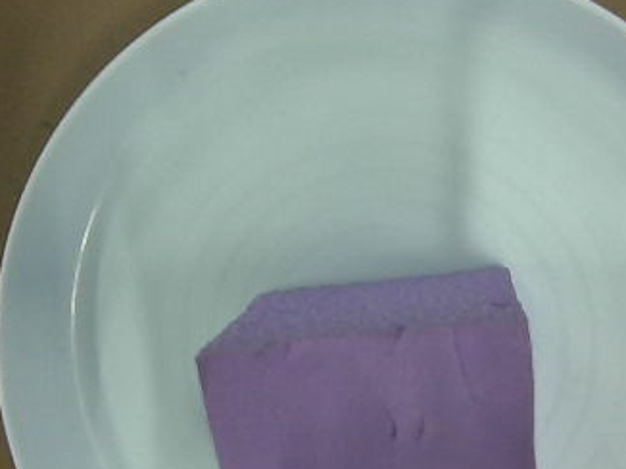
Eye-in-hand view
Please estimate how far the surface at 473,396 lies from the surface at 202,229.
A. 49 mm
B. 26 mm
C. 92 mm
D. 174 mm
C.
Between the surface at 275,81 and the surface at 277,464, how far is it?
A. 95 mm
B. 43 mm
A.
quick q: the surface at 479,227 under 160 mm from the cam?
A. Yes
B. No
B.
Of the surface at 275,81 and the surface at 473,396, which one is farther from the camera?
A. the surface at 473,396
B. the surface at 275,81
B.
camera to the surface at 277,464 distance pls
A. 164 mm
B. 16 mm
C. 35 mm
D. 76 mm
A.
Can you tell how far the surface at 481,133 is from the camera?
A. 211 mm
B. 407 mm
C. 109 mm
A.
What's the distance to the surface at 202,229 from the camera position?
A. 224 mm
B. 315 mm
A.
